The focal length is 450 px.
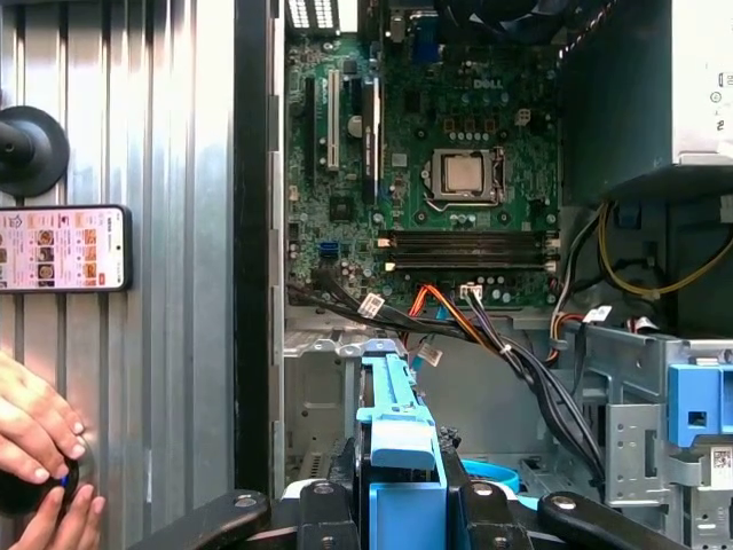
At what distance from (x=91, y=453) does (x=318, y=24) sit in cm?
43.9

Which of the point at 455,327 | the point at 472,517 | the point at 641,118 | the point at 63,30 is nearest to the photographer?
the point at 472,517

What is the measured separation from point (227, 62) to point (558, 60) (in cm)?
30.4

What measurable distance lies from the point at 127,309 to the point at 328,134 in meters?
0.24

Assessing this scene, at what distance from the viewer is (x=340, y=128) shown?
400mm

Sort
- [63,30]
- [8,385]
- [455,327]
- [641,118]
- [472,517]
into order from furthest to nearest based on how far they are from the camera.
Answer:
1. [63,30]
2. [8,385]
3. [455,327]
4. [641,118]
5. [472,517]

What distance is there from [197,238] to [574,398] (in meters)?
0.35

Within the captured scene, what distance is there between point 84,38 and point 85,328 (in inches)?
10.63

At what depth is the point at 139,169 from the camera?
0.42 metres

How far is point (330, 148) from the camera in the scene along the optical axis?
0.39 m

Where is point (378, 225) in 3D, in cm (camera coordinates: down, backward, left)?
(-4.9, -40.4, -1.0)

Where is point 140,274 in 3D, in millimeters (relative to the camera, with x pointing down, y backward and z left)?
(-5, -417, 210)

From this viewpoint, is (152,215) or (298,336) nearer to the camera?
(298,336)

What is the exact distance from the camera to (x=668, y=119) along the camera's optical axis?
10.65 inches

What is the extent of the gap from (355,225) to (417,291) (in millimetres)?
80

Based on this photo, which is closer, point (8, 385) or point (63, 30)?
point (8, 385)

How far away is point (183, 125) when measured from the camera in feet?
1.37

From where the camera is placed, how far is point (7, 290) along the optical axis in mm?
405

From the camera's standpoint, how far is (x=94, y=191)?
416 mm

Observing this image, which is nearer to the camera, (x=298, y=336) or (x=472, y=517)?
(x=472, y=517)

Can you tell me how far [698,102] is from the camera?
0.27m

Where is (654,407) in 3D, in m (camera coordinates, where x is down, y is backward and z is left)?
(0.074, -0.262, -0.168)

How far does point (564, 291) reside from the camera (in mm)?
398
